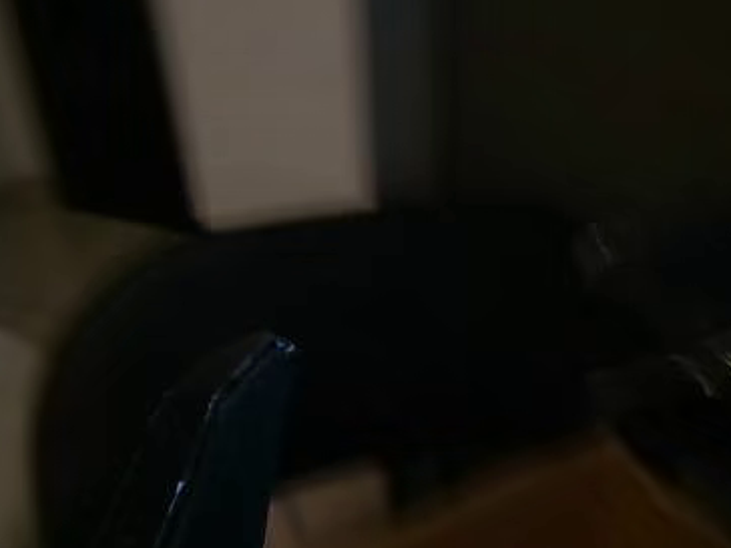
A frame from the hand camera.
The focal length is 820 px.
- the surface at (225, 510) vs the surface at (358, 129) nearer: The surface at (225, 510).
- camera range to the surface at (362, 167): 57cm.
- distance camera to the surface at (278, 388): 10cm.
